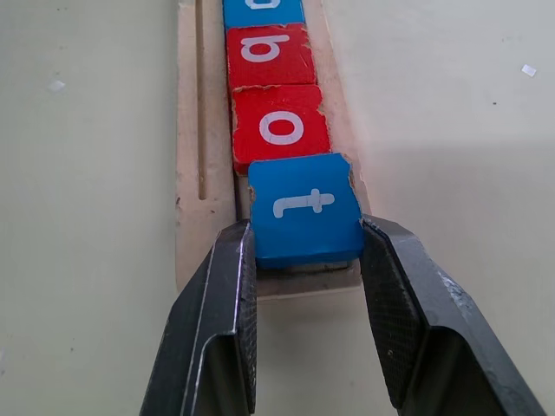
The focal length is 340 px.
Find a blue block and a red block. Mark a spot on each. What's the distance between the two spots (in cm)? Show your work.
Blue block: at (305, 210), depth ≈ 9.6 cm
Red block: at (278, 120), depth ≈ 11.6 cm
Difference in the image plane ≈ 3.1 cm
Depth difference = 11.6 − 9.6 = 2.0 cm
Straight-line distance = √(difference in the image plane² + depth difference²) = √(3.1² + 2.0²) = 3.7 cm
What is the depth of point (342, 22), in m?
0.15
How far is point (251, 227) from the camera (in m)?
0.10
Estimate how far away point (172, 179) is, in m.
0.12
